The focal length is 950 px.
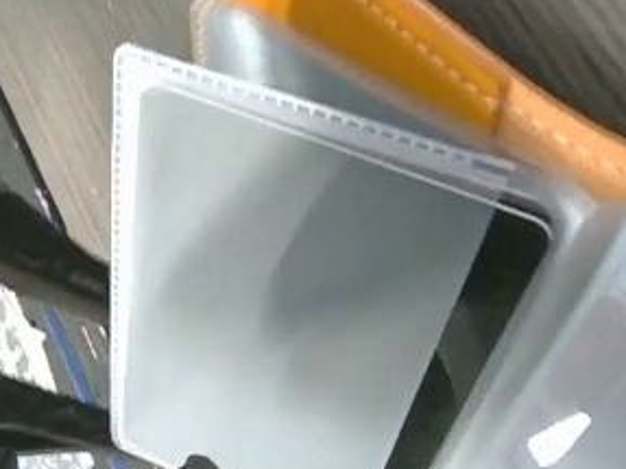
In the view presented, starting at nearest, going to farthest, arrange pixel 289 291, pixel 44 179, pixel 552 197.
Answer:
pixel 552 197 < pixel 289 291 < pixel 44 179

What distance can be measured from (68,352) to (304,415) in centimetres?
25.7

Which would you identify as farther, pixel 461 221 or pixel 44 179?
pixel 44 179

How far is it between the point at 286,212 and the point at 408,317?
2.2cm

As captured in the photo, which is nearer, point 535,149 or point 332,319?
point 535,149

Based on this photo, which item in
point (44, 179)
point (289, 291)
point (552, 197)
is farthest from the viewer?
point (44, 179)

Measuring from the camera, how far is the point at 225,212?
0.134 m

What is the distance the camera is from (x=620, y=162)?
0.112m

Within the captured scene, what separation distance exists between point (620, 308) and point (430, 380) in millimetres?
35

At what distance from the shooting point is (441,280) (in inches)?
5.10

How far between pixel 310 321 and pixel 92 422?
66 millimetres

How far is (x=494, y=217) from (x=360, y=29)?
0.031 meters

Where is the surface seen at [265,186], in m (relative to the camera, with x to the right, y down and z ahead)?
(-0.007, -0.006, 0.129)

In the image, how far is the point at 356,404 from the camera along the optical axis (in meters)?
0.149

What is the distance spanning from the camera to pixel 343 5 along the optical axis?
0.134 metres

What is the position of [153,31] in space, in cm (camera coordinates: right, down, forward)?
(-3.7, -4.7, 22.2)

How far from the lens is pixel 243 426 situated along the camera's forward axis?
161mm

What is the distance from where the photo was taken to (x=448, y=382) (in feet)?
0.454

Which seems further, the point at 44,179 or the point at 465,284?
the point at 44,179

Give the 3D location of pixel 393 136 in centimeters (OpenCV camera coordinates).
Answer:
(0.9, -1.2, 12.2)

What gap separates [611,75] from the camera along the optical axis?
118mm

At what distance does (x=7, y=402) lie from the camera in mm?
178

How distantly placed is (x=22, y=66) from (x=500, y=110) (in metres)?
0.243
